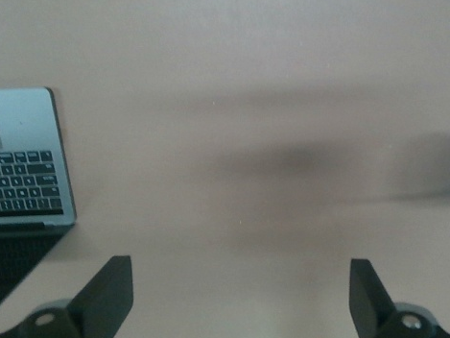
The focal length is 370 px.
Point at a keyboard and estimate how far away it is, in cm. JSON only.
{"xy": [1, 182], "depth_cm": 55.0}
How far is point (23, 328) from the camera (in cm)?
9.8
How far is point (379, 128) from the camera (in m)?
0.55
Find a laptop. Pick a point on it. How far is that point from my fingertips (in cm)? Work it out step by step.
Where the fingertips would meet: pixel (244, 266), depth ≈ 16.4 cm
Laptop: pixel (15, 196), depth ≈ 55.6 cm
Forward = object depth - fingertip depth = 55.6 - 16.4 = 39.2 cm
Right of the fingertips ≈ -37.2 cm
Down from the fingertips ≈ 3.9 cm
Straight-line distance = sqrt(forward^2 + right^2 + down^2) = sqrt(39.2^2 + (-37.2)^2 + 3.9^2) = 54.2 cm
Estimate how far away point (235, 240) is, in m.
0.59
